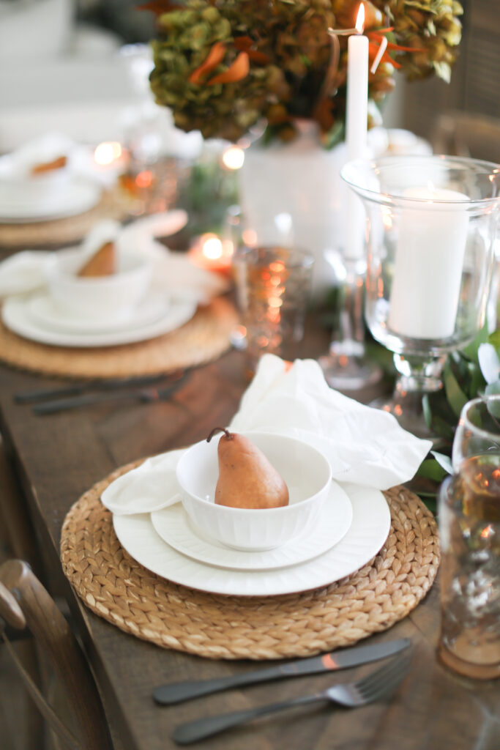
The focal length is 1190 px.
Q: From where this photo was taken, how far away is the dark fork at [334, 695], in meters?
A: approximately 1.021 meters
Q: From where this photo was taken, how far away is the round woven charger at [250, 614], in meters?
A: approximately 1.111 meters
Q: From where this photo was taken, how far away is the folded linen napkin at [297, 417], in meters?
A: approximately 1.296 meters
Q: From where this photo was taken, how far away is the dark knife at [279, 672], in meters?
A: approximately 1.047 meters
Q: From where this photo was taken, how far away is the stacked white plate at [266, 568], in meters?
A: approximately 1.120 meters
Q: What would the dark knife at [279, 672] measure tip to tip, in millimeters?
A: approximately 231 millimeters
